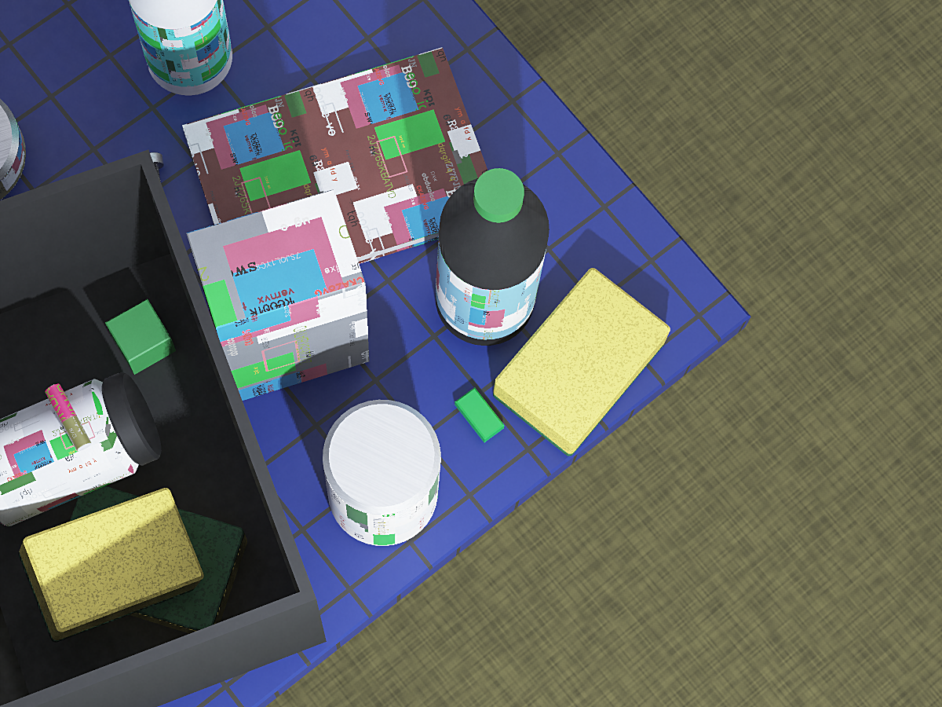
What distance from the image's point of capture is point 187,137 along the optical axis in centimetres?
140.6

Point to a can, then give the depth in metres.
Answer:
(381, 471), 1.245 metres

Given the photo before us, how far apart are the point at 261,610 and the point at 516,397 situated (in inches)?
10.41

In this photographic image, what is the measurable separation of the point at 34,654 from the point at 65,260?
26.1 centimetres

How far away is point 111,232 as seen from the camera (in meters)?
1.32

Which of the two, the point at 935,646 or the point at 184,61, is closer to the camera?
the point at 184,61

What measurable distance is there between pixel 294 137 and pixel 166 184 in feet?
0.32

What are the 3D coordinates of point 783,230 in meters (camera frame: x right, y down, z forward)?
(0.359, -0.141, 2.299)

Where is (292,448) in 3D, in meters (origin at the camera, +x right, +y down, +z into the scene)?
(-0.122, 0.064, 1.360)

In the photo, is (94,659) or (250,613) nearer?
(250,613)

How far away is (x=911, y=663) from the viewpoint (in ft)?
7.09

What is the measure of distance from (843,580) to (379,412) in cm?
106.1

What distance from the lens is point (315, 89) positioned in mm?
1420

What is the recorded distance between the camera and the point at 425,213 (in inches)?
54.96

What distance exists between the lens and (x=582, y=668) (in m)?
2.15

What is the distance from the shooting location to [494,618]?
7.087 ft

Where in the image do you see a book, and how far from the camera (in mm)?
(350, 148), 1408 mm

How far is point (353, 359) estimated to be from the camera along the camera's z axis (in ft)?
4.46

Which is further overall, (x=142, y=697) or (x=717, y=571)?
(x=717, y=571)
